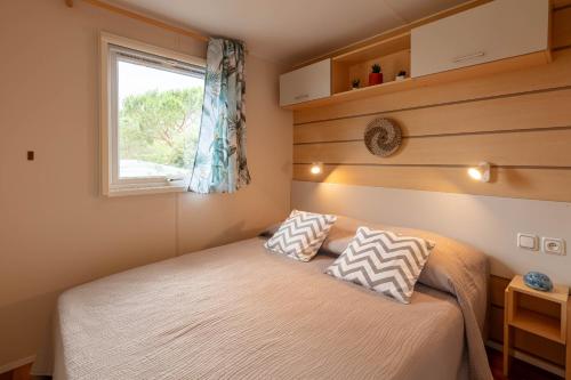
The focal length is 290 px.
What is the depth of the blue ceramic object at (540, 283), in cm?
160.3
